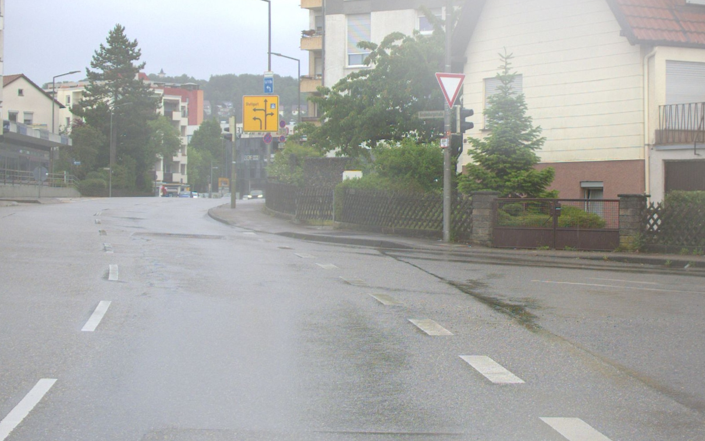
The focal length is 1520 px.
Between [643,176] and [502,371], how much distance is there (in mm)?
21963

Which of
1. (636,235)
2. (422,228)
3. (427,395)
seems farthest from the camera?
(422,228)

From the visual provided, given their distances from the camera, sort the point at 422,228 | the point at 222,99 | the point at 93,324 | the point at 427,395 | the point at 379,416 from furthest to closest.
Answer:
the point at 222,99 > the point at 422,228 > the point at 93,324 > the point at 427,395 > the point at 379,416

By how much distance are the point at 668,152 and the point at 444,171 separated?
19.7 ft

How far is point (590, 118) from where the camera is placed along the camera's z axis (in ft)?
114

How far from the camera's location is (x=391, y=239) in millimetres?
31402

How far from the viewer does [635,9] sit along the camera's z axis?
32477mm

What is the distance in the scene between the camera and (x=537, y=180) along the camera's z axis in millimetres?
31776

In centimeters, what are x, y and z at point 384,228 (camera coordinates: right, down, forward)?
(71, 17, 3407)

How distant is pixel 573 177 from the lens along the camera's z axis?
35.2 metres

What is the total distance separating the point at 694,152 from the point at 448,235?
17.7 feet

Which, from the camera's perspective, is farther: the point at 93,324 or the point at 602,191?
the point at 602,191

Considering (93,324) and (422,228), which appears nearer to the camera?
(93,324)

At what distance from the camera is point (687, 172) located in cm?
3197

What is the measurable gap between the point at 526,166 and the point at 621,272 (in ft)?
28.8

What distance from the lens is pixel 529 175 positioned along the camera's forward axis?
31.8 metres

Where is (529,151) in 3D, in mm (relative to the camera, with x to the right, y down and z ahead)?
(3724, -1439, 32010)

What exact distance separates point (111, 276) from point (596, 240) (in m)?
12.4

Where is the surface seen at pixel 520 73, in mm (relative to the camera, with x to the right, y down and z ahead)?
(3584, -3114, 32462)

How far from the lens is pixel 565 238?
30.0 meters

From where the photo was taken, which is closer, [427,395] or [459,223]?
[427,395]

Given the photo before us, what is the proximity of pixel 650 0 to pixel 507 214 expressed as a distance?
6.08 metres

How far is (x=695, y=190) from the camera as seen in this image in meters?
29.1
